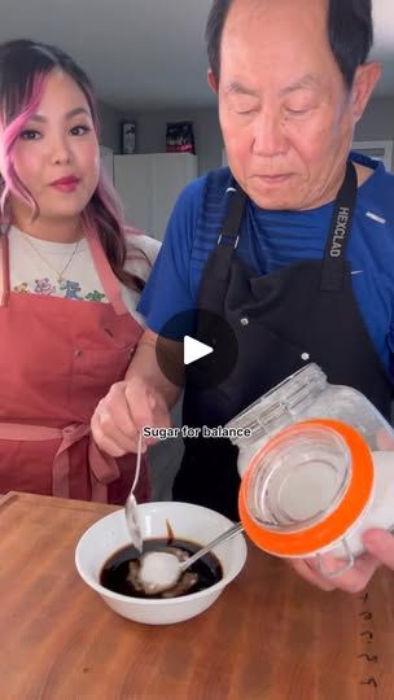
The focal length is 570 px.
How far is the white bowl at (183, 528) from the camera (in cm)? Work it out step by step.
Edge pixels: (74, 561), (246, 561)
Physical span ~ 19.1 cm
Span in pixels = 246 - 74 = 172 px
Depth = focal length * physical span / span in pixels = 570 * 19.1 / 172 = 63.3 cm
